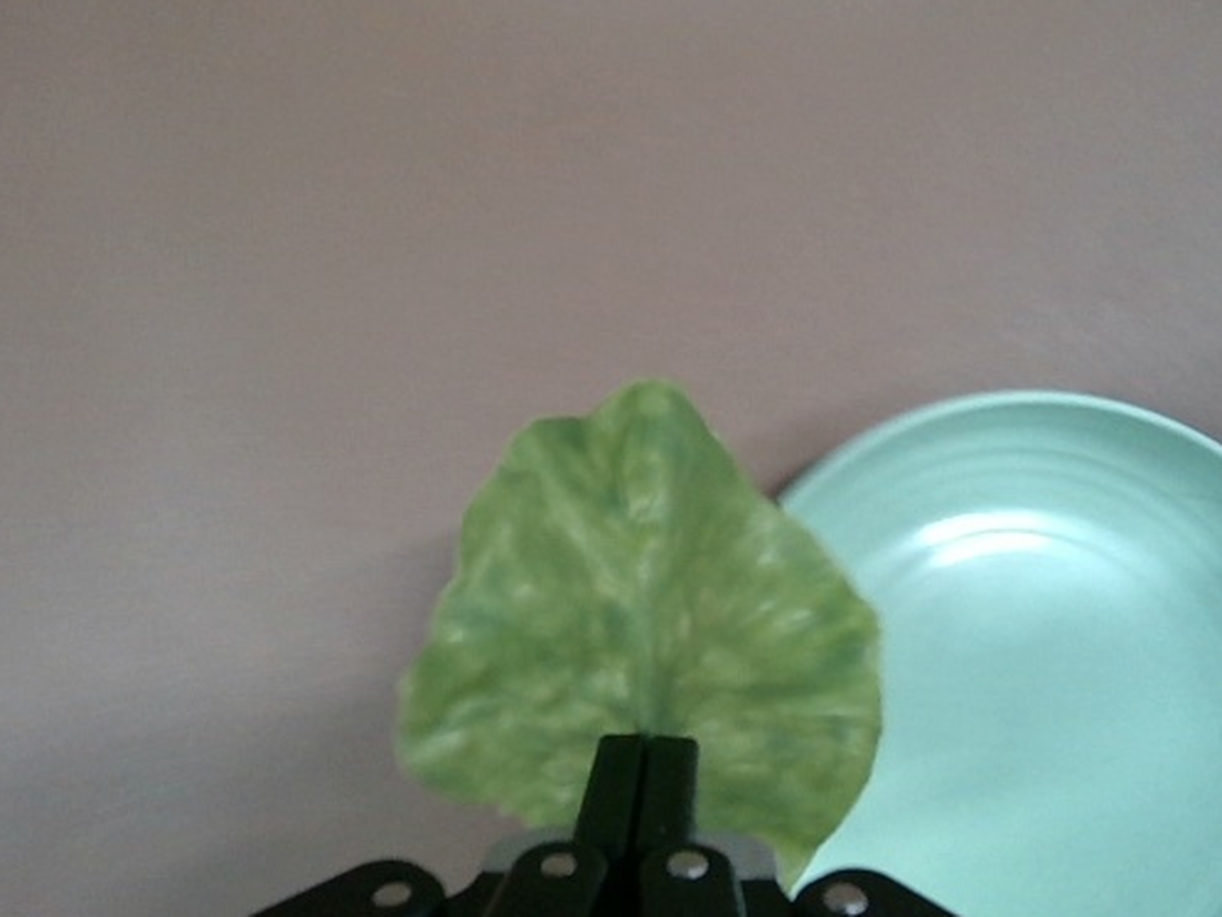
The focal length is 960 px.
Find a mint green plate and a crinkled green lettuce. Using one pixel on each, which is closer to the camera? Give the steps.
Mint green plate: at (1137, 768), depth ≈ 26.9 cm
Crinkled green lettuce: at (630, 596), depth ≈ 18.1 cm
Comparison: 18.1 < 26.9
Closer to the camera: crinkled green lettuce
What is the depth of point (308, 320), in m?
0.285
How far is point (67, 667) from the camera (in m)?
0.274
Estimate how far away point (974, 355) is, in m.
0.286
